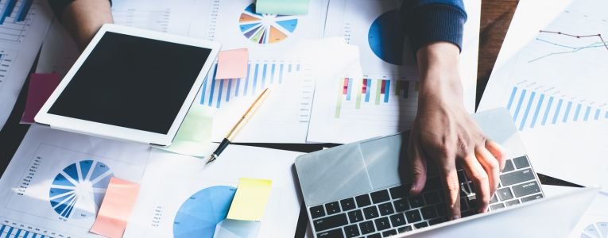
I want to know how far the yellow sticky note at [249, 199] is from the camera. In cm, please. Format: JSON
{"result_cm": 68.1}

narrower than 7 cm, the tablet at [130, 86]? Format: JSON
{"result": false}

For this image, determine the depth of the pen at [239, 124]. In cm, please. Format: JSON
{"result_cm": 72.3}

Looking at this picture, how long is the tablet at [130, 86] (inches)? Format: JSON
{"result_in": 9.2}

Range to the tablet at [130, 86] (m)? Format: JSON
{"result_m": 0.690}

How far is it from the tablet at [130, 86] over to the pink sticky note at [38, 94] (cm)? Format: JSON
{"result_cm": 17.7}

